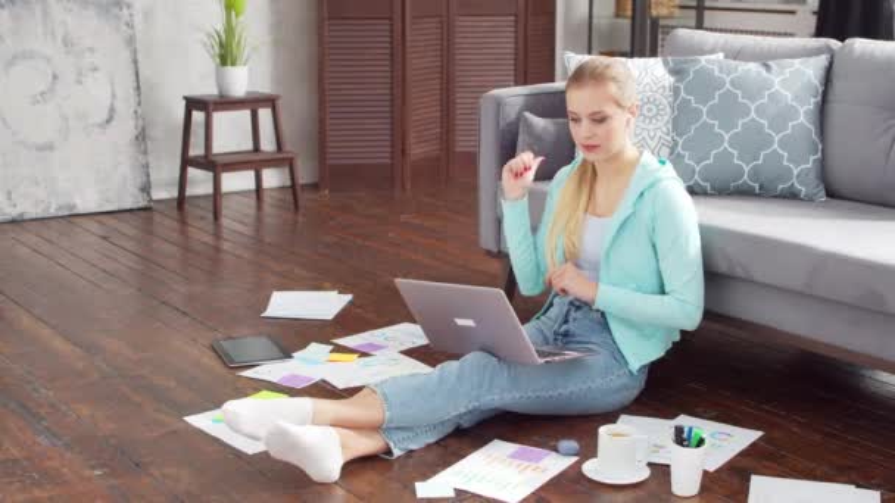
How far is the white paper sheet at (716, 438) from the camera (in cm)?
284.6
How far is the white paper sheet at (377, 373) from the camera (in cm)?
330.5
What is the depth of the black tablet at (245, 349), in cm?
344.7
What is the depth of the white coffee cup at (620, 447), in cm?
260.0
